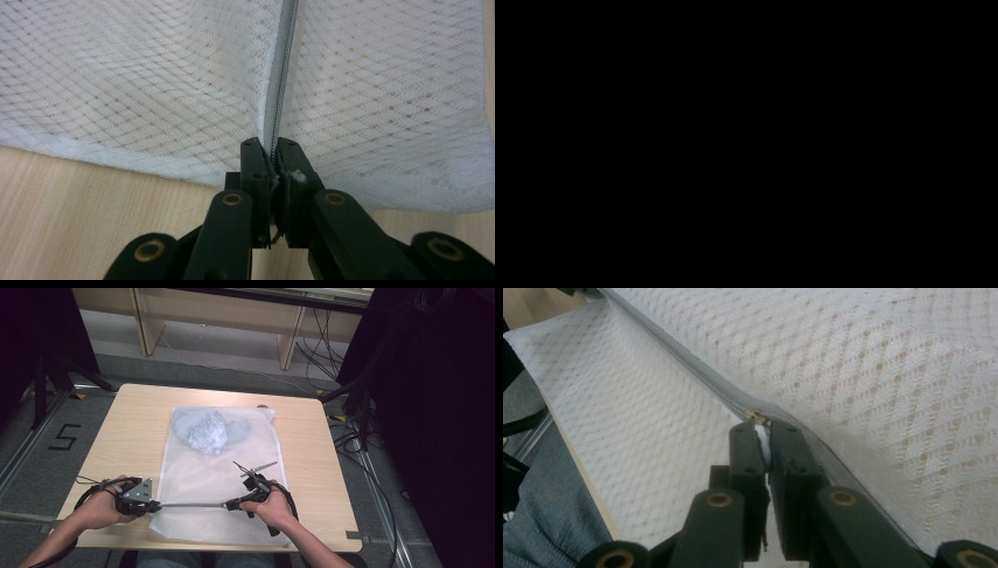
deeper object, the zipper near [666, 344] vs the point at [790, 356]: the zipper near [666, 344]
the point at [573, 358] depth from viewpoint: 0.218 m
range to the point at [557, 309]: 0.257 m
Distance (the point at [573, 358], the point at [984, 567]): 0.242 m
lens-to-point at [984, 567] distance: 0.055 m
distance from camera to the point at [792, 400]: 0.137 m
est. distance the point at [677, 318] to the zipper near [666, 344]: 0.019 m
